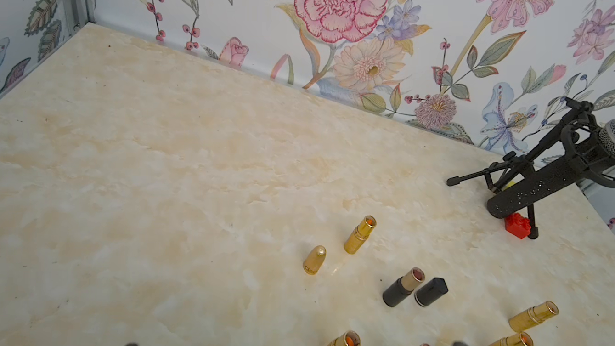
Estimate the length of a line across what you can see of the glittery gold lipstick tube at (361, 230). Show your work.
Physical span: about 5.7 cm
Opposite edges: (347, 252), (372, 216)
Span in pixels = sqrt((372 - 347)^2 + (252 - 216)^2) = 44 px
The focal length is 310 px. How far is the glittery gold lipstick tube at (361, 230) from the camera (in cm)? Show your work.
Distance = focal length * physical span / span in pixels = 310 * 5.7 / 44 = 40.2 cm
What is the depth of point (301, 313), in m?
0.334
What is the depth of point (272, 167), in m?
0.459
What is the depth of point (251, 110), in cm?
52.6
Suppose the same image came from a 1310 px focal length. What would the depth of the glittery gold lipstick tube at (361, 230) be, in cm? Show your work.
Distance = focal length * physical span / span in pixels = 1310 * 5.7 / 44 = 169.7 cm
